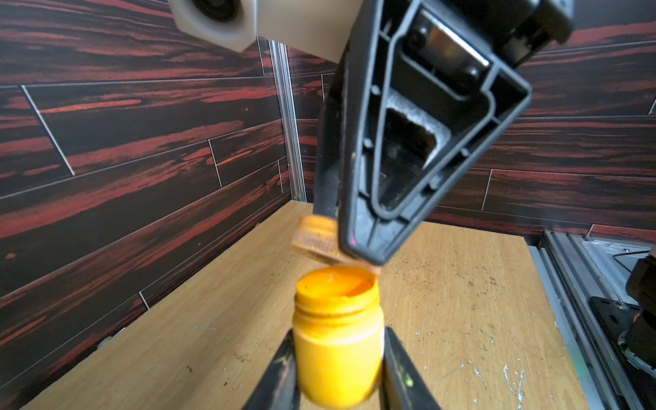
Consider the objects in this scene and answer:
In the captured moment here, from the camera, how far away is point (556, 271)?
482 mm

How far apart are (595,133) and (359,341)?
26.30 inches

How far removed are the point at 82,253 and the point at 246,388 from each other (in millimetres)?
316

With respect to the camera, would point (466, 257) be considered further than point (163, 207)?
Yes

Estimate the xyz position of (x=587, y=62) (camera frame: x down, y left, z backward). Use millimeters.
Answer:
(-254, -468, -427)

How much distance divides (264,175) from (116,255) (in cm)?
37.8

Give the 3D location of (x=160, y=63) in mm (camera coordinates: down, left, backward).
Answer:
(-238, 310, -403)

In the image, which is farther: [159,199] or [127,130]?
[159,199]

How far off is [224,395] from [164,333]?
0.567 feet

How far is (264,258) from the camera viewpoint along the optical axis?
1.812 feet

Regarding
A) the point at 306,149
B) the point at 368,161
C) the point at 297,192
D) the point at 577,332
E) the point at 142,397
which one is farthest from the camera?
the point at 297,192

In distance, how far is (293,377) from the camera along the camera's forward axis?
0.077 m

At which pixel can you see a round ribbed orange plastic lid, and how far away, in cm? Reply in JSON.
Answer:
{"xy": [315, 238], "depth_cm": 7.7}

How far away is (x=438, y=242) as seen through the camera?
569mm

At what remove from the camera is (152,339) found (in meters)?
0.388

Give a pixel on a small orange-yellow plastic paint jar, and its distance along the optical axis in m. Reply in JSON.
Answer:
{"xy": [337, 341], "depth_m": 0.068}

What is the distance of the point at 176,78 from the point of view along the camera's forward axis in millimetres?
431

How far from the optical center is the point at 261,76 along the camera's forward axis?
0.623 meters

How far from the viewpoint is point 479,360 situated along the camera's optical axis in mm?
331
